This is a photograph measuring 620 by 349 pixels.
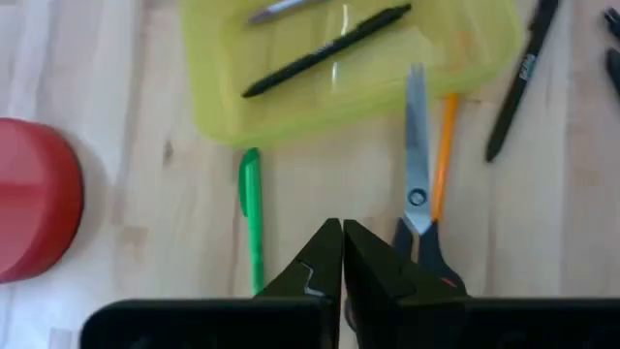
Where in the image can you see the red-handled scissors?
[417,189]

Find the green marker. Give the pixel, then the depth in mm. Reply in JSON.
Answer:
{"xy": [251, 218], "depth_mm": 249}

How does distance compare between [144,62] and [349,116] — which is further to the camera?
[144,62]

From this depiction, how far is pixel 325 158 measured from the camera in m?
0.25

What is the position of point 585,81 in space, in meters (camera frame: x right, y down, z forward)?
(0.192, -0.068, 0.219)

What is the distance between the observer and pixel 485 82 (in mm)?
231

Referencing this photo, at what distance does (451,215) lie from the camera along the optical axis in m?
0.23

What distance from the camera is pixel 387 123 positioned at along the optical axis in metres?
0.24

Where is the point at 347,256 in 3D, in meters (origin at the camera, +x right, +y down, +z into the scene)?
(0.010, 0.023, 0.092)

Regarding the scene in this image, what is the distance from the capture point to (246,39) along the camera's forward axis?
26.8 cm

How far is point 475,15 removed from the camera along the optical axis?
23.7cm

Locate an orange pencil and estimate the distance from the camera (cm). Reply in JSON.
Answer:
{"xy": [445, 145], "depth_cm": 23.0}

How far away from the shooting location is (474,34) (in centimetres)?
23.5

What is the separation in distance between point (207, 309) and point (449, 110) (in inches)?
9.31

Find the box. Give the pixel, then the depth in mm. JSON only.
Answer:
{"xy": [290, 107], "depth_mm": 256}

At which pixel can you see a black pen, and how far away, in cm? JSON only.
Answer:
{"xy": [325, 48], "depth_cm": 24.6}

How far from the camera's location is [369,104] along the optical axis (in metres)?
0.24

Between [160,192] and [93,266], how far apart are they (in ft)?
0.30

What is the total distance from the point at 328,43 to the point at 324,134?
7.3 centimetres

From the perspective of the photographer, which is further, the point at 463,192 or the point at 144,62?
the point at 144,62

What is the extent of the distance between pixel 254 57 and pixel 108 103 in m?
0.15

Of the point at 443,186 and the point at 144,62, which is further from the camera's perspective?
the point at 144,62
